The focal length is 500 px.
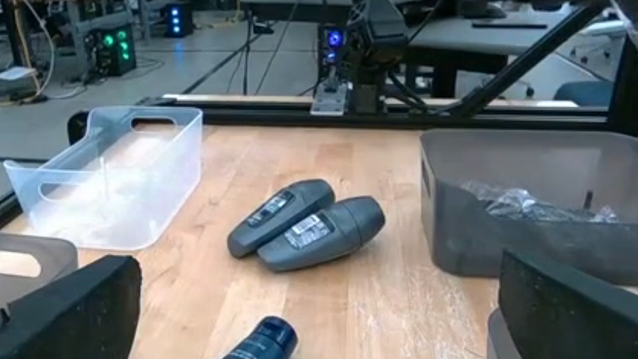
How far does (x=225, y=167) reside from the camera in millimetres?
623

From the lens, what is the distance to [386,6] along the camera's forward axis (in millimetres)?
698

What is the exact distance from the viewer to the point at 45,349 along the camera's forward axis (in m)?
0.066

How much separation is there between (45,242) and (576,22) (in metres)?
0.738

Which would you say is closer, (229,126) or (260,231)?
(260,231)

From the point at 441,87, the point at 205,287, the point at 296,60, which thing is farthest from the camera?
the point at 296,60

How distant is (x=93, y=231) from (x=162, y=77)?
335.3cm

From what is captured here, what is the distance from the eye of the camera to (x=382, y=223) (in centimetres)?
43.9

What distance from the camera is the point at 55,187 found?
1.389ft

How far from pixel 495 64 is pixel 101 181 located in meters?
0.875

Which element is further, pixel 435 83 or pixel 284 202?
pixel 435 83

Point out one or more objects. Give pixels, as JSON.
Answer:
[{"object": "tray", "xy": [551, 196]}]

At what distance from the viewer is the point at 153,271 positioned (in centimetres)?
41.6

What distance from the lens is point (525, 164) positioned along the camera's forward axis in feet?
1.631

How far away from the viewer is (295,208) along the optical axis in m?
0.433

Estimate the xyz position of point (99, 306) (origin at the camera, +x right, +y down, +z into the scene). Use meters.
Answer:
(-0.038, 0.022, 0.082)

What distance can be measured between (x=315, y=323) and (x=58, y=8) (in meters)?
3.874

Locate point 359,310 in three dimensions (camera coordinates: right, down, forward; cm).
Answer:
(2.9, 9.8, 37.3)
